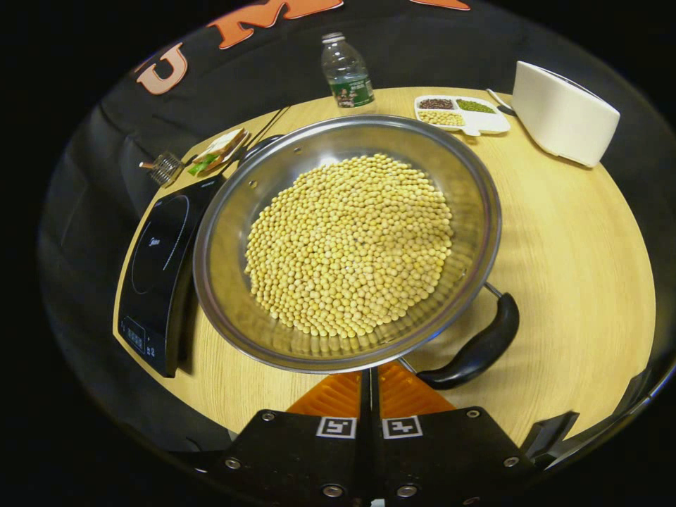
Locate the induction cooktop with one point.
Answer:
[162, 274]

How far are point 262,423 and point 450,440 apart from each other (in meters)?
0.065

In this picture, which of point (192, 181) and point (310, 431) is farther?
point (192, 181)

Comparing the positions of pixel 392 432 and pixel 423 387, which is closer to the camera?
pixel 392 432

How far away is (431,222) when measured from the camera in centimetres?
17.8

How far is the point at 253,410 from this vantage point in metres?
0.186

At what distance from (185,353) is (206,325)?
7.1 centimetres

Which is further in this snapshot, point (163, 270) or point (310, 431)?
point (163, 270)

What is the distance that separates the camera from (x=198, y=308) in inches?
10.63

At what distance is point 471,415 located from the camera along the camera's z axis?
0.054 metres

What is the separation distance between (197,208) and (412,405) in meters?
0.364

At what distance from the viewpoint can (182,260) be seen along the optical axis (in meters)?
0.258

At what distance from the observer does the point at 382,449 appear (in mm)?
44

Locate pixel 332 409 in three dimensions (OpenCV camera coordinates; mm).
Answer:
(-4, 75, 78)

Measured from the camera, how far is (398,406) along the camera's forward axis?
75mm

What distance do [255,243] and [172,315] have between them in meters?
0.164

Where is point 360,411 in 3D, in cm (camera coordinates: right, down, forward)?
(0.7, 7.3, 7.4)

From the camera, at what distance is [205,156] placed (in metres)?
0.422
